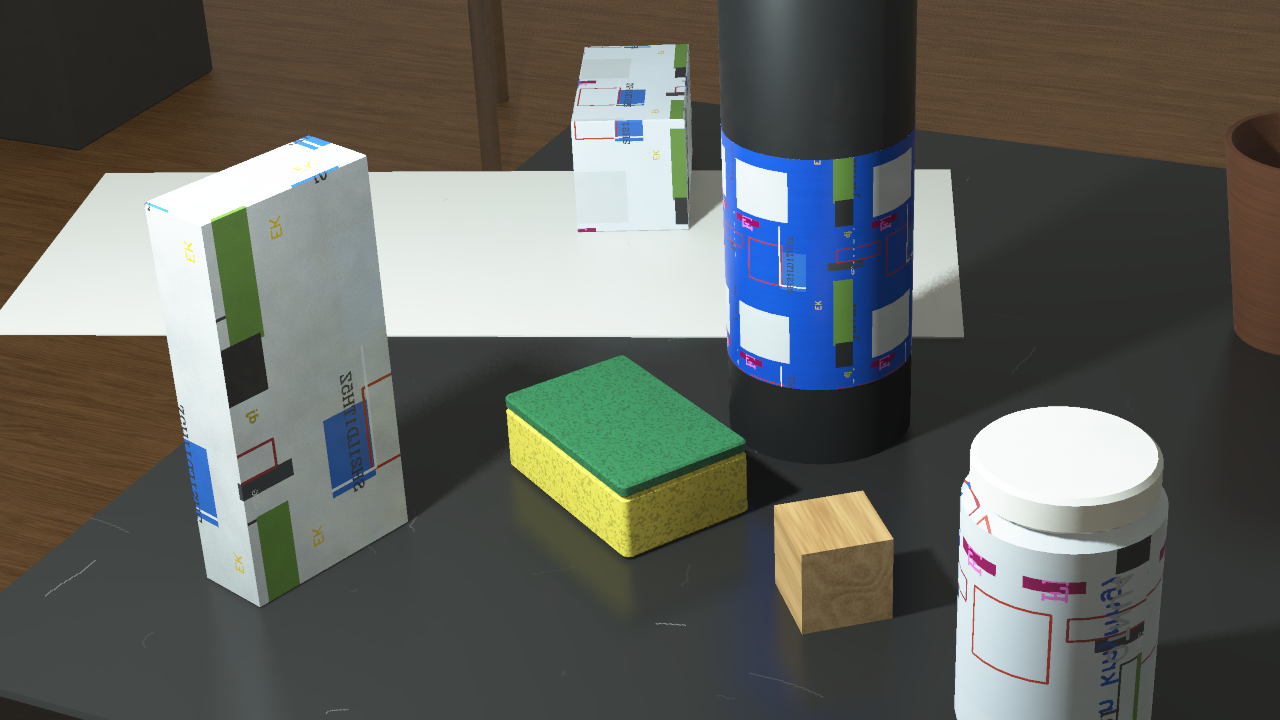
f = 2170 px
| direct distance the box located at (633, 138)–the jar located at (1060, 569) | 52.5 cm. |
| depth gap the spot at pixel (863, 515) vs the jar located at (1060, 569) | 14.1 cm. |
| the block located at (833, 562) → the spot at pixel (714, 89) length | 254.2 cm. |
